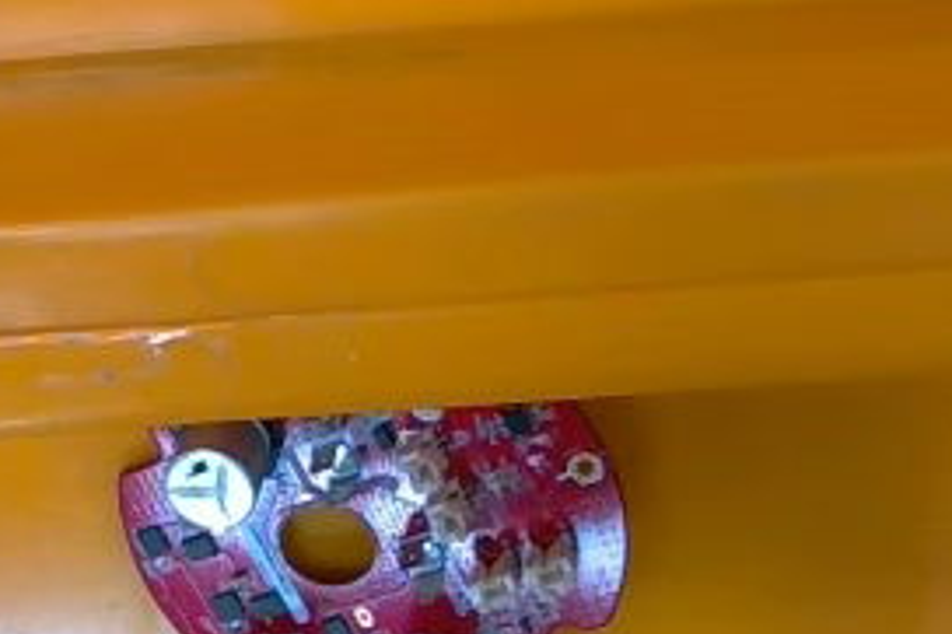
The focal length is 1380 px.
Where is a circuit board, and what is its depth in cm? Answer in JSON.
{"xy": [488, 544], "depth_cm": 24.0}
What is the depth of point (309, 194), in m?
0.17
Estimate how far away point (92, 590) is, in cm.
26.3
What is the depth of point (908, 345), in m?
0.18
